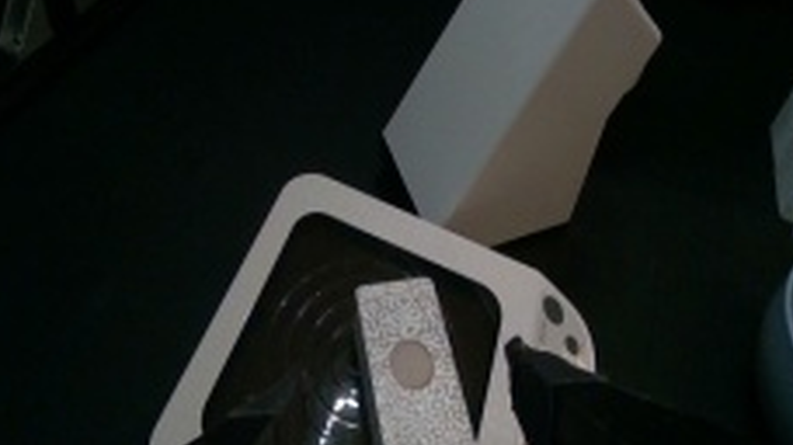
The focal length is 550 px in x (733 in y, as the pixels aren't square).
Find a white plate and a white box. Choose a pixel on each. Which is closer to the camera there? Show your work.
White plate: at (276, 293), depth ≈ 25.3 cm
White box: at (530, 64), depth ≈ 29.9 cm
Compare the depths: 25.3 < 29.9
Closer: white plate
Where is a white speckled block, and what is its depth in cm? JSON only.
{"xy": [419, 391], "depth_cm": 21.9}
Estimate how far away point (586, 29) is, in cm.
28.6
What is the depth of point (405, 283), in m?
0.245
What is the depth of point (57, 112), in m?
0.385
